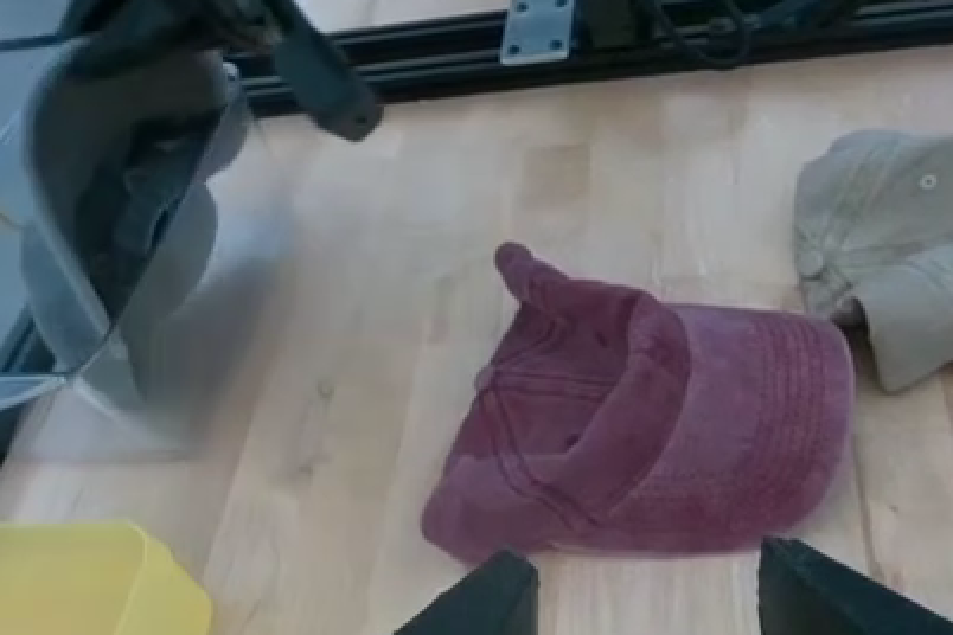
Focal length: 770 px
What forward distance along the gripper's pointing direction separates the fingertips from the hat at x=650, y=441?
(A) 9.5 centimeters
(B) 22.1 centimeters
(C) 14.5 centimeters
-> (B)
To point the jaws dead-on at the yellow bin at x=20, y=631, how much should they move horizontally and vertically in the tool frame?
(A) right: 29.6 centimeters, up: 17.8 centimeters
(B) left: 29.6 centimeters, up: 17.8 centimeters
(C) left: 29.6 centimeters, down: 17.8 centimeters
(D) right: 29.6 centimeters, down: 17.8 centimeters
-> (C)
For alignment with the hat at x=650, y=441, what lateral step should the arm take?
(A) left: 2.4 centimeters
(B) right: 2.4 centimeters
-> (B)
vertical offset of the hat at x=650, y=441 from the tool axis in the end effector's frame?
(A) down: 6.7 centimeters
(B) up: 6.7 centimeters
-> (A)
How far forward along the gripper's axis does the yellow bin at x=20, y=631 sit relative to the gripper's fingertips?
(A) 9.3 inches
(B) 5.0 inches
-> (A)
